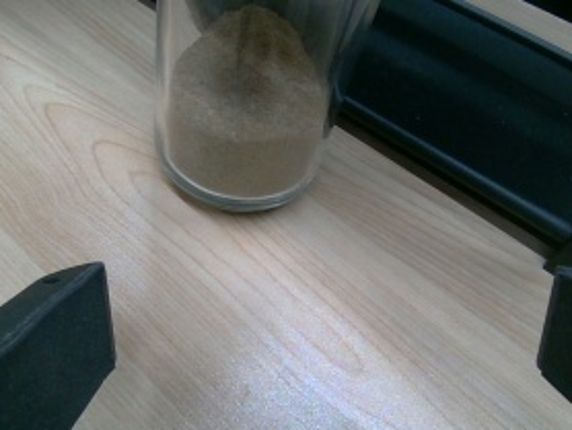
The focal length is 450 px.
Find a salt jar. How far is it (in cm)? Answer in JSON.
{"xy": [254, 56], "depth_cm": 11.5}
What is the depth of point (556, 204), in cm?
18.7
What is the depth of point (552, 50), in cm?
30.5
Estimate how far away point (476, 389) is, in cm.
13.3
